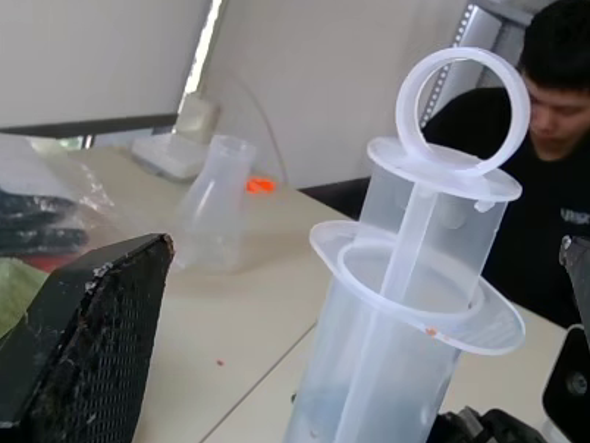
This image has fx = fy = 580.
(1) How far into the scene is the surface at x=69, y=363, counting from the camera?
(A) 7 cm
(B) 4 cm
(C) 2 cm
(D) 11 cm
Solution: (A) 7 cm
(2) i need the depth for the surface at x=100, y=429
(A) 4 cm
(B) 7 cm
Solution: (B) 7 cm
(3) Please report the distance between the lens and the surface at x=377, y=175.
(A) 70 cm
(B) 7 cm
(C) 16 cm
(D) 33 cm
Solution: (C) 16 cm
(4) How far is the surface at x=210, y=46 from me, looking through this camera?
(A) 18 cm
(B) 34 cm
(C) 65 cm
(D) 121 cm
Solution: (D) 121 cm
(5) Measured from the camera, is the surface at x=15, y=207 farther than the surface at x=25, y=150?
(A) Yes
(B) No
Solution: (B) No
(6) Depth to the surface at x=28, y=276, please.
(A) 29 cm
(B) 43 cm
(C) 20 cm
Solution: (B) 43 cm
